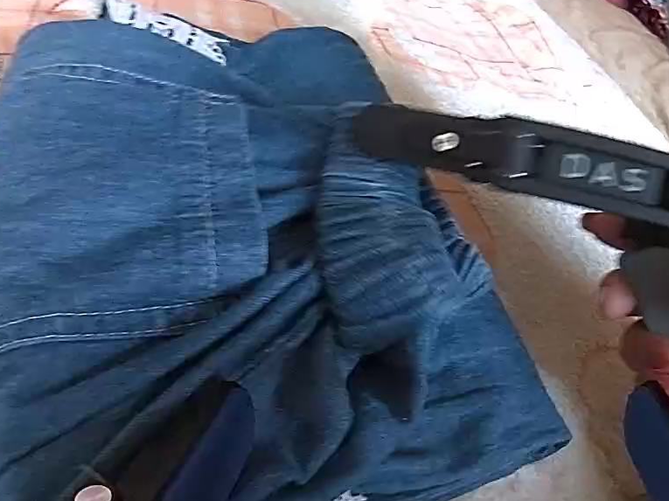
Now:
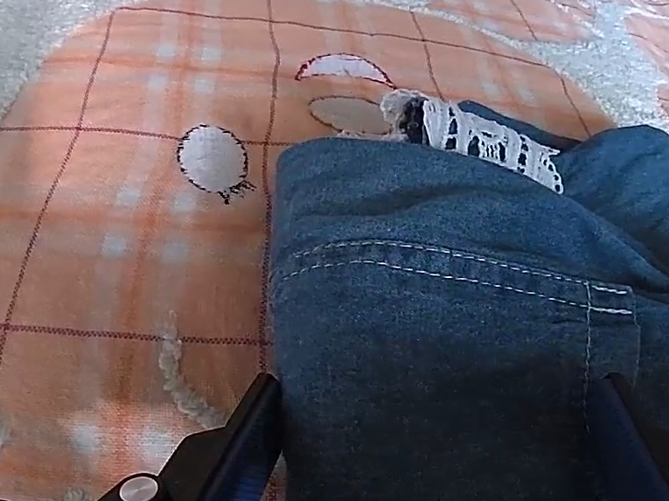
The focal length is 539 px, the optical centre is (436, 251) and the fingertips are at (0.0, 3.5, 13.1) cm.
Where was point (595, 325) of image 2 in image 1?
[202, 107]
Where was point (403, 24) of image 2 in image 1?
out of view
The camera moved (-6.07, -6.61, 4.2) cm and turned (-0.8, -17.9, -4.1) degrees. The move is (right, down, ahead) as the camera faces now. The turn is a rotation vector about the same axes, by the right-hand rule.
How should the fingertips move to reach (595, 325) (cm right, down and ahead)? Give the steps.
Match in image 1: (202, 107)
Lens distortion: too large to triangulate
Estimated depth ≈ 12.2 cm
Right of the camera = (x − centre x) × depth ÷ focal length = (595 − 436) × 12.2 ÷ 539 = 3.6 cm
Down from the camera = (y − centre y) × depth ÷ focal length = (325 − 251) × 12.2 ÷ 539 = 1.7 cm
From the fingertips = (right, down, depth) − fingertips = (3.6, 1.7, 12.2) − (0.0, 3.5, 13.1) = (3.6, -1.8, -0.9) cm
If I closed now, would that point be between the fingertips? no
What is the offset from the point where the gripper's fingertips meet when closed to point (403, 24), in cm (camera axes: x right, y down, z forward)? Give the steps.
Match in image 1: out of view, so can't triangulate
Estimated depth ≈ 25.5 cm
Right of the camera ≈ -1.6 cm
Down from the camera ≈ -11.5 cm
From the fingertips = (right, down, depth) − fingertips = (-1.6, -11.5, 25.5) − (0.0, 3.5, 13.1) = (-1.6, -15.0, 12.4) cm
If I closed now, would that point be between the fingertips? no
